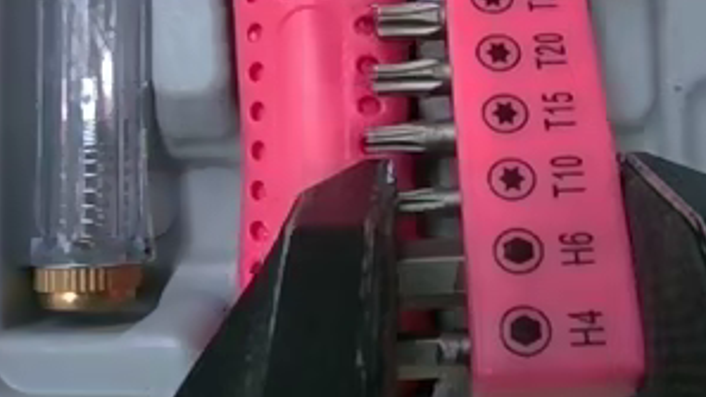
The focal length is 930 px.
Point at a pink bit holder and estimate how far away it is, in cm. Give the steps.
Location: (545, 174)
Edge pixels: (459, 189), (618, 178)
Span in the image = sqrt((618 - 459)**2 + (189 - 178)**2) = 159 px
Actual span ~ 1.7 cm
Distance = focal length * actual span / span in the image = 930 * 1.7 / 159 = 9.9 cm
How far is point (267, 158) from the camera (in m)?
0.108
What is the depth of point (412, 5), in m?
0.109
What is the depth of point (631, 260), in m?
0.093
